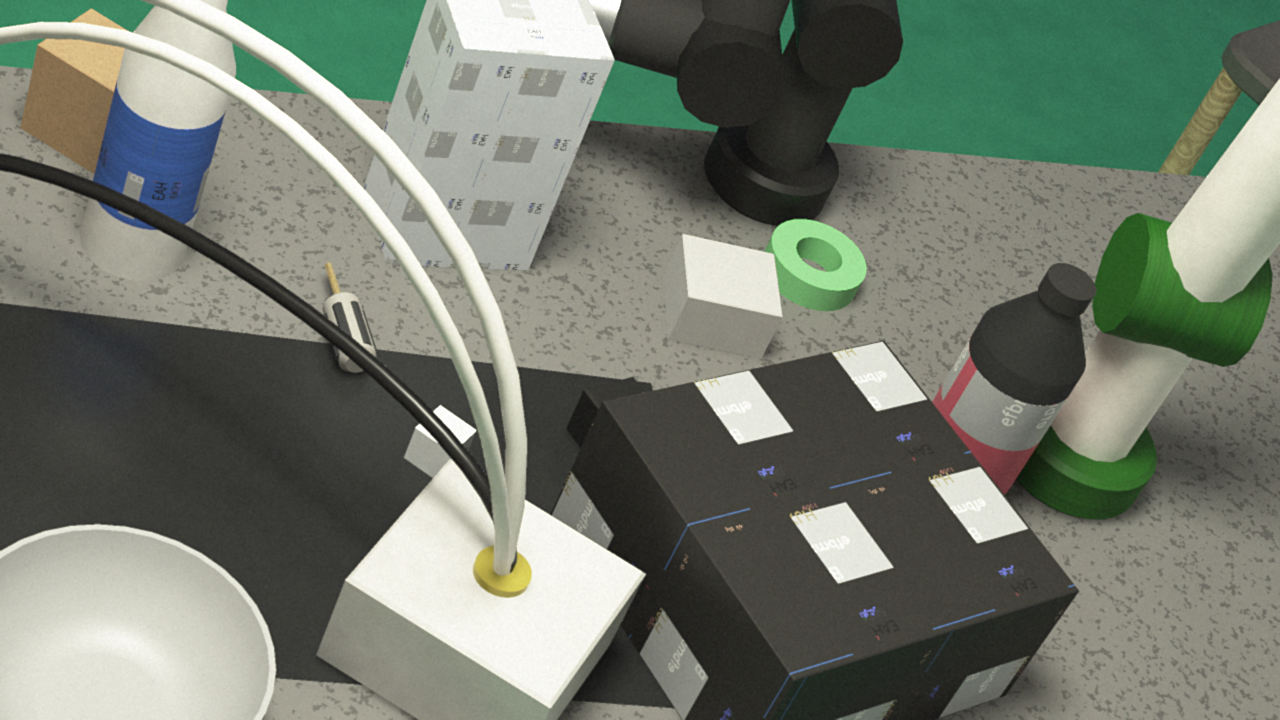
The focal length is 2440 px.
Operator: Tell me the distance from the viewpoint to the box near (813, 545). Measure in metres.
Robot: 1.27
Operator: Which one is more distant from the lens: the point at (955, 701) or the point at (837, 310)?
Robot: point at (837, 310)
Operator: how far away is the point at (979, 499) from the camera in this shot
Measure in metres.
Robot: 1.34
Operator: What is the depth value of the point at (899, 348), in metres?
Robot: 1.56
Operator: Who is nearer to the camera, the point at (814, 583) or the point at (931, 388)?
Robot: point at (814, 583)
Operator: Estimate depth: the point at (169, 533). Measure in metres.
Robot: 1.26
